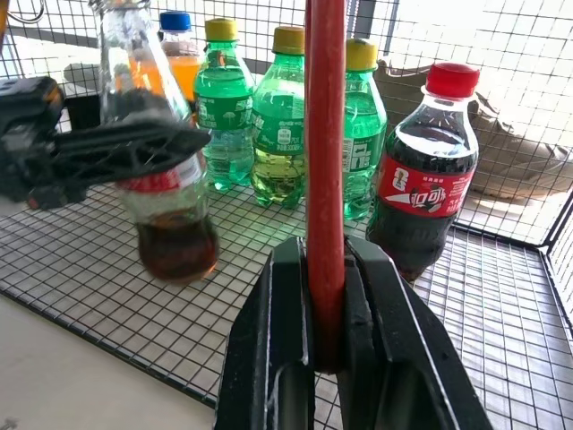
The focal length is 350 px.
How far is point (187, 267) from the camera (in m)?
0.23
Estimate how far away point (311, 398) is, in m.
0.06
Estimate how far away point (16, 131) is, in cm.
16.0
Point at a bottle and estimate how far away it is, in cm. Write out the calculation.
Pixel: (428, 160)
Edge pixels: (382, 152), (469, 184)
Apparent size = √((469 - 382)² + (184 - 152)²) = 93 px
True size ≈ 5.9 cm
Depth = focal length × true size / apparent size = 350 × 5.9 / 93 = 22.2 cm
